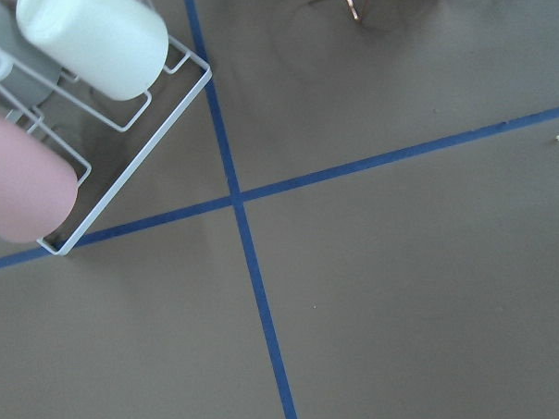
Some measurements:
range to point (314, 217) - 403 mm
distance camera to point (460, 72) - 425 mm
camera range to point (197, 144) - 418 mm
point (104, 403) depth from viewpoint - 377 mm
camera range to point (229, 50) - 433 mm
